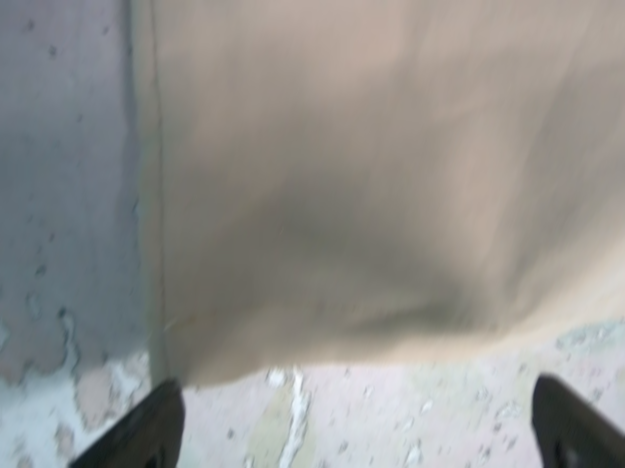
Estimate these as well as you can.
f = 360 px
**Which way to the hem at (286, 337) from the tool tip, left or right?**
Left

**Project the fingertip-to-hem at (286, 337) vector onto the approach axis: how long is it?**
26 mm

